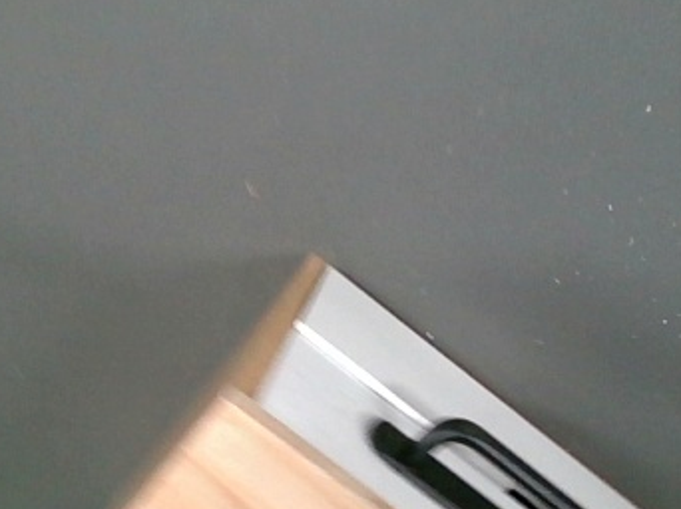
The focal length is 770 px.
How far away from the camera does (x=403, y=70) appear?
0.46 meters

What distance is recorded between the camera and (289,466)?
0.29 metres

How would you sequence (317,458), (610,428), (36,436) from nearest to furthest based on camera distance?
(317,458)
(610,428)
(36,436)

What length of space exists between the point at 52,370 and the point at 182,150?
189mm

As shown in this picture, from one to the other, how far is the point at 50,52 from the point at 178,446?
28.5cm

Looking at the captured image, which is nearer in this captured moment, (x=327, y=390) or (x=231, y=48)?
(x=327, y=390)

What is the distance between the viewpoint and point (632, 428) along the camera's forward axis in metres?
0.49

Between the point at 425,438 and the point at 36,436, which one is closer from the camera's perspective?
the point at 425,438

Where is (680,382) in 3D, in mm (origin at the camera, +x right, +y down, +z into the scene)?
(214, 81, 483)

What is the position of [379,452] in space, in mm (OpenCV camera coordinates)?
(17, 86, 331)

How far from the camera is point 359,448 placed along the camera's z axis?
0.33 metres

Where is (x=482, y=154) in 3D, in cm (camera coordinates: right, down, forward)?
(8.4, -5.8, 46.2)

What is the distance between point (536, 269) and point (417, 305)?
77 mm

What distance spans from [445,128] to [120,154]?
7.96 inches

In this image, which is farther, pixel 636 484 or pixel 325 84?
pixel 636 484

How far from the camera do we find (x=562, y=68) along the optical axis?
44.4cm

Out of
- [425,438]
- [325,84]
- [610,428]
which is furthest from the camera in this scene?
[610,428]

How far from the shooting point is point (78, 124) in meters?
0.49

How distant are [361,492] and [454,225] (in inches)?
8.60

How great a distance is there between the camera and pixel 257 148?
18.80 inches

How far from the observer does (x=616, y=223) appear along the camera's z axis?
1.518 feet

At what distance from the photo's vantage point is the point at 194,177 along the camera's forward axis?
1.600 feet

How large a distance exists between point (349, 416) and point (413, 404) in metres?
0.06
